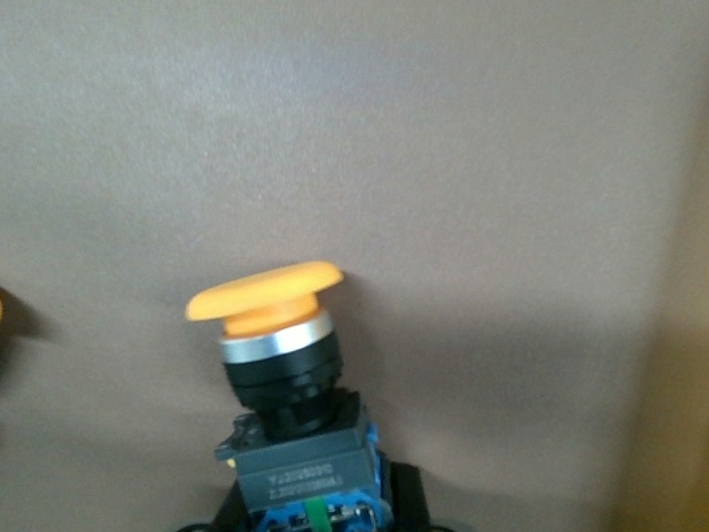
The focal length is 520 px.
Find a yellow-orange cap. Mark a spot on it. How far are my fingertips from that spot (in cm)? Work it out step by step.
Where the fingertips would meet: at (333, 496), depth ≈ 16.4 cm
Yellow-orange cap: at (267, 302), depth ≈ 12.4 cm
Forward = object depth − fingertip depth = 12.4 − 16.4 = -4.0 cm
Right of the fingertips ≈ -1.3 cm
Down from the fingertips ≈ -6.1 cm
Straight-line distance = √(forward² + right² + down²) = √((-4.0)² + (-1.3)² + (-6.1)²) = 7.4 cm
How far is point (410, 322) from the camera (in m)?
0.15
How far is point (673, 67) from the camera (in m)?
0.14
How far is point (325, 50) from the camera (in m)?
0.14
